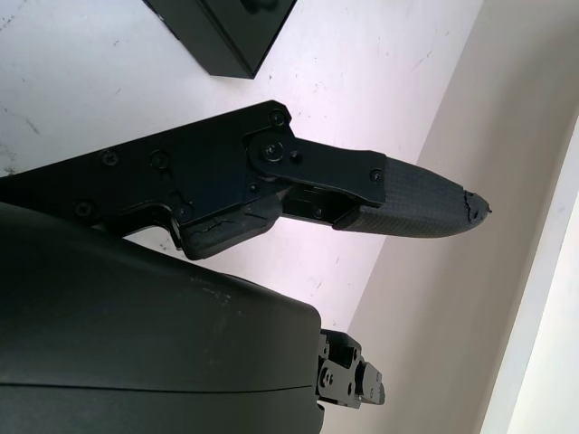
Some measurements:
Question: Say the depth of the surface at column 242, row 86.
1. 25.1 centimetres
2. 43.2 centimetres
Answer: 1

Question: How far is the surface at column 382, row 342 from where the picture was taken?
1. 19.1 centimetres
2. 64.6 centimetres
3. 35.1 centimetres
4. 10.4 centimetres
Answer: 2

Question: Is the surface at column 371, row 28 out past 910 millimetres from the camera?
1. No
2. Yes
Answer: 1

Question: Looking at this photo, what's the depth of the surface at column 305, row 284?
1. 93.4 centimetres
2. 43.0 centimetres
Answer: 2

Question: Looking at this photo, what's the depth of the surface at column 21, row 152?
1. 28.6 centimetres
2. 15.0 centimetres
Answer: 2

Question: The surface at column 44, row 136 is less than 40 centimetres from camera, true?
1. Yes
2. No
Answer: 1

